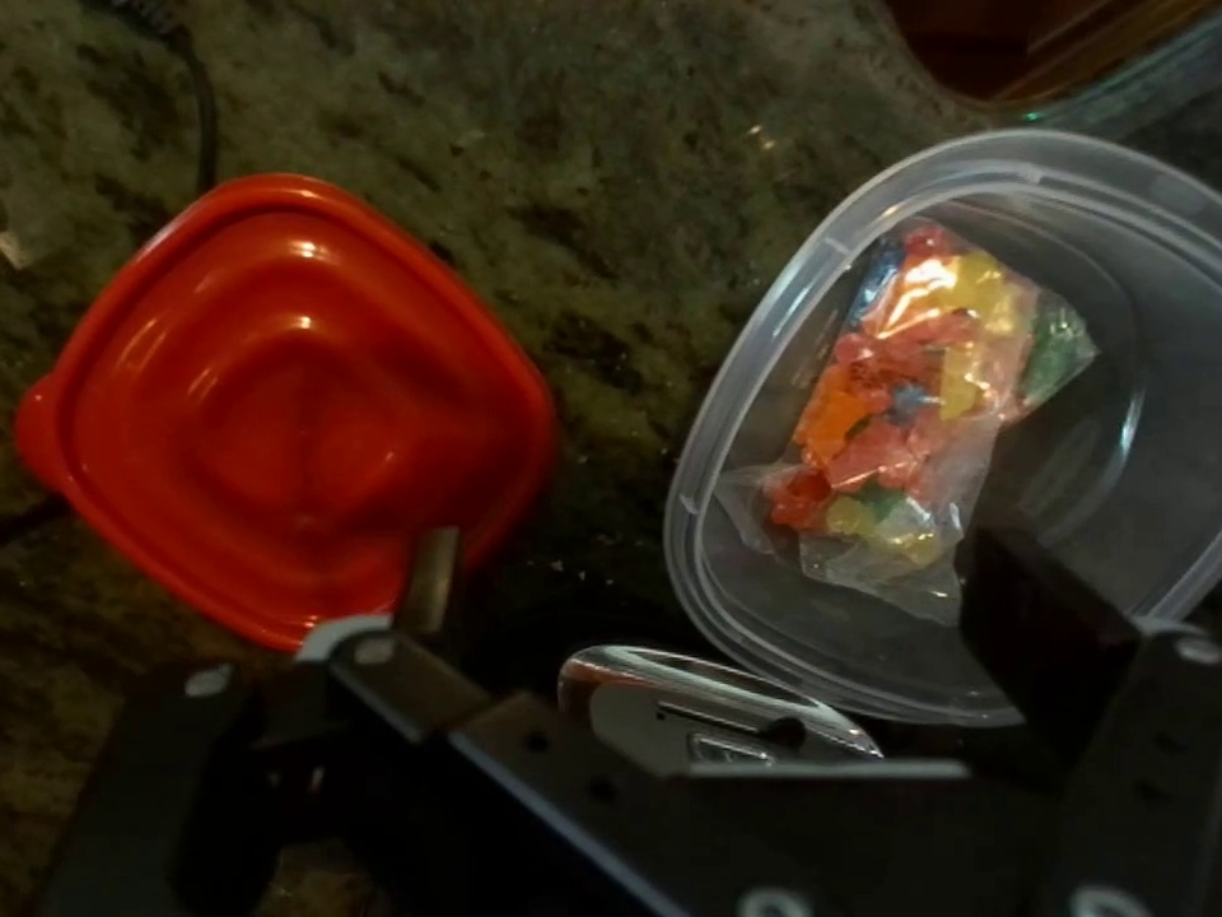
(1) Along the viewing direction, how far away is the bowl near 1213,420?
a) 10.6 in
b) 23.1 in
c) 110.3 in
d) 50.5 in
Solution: a
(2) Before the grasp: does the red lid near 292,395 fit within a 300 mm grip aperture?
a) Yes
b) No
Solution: a
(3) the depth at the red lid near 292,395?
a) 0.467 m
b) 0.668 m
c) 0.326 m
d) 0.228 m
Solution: c
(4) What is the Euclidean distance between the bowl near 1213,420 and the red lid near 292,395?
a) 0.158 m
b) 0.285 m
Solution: b
